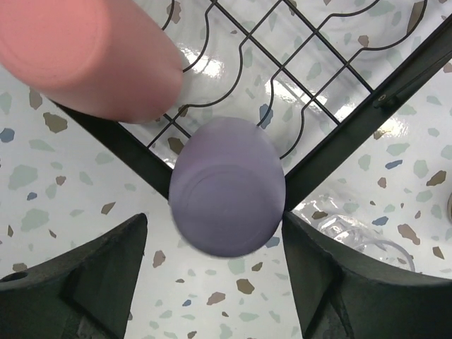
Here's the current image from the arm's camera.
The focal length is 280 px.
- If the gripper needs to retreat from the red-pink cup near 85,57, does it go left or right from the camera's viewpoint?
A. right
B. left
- A
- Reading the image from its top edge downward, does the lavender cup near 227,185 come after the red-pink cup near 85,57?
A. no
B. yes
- B
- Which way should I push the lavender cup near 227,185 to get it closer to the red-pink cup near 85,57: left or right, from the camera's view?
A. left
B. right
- A
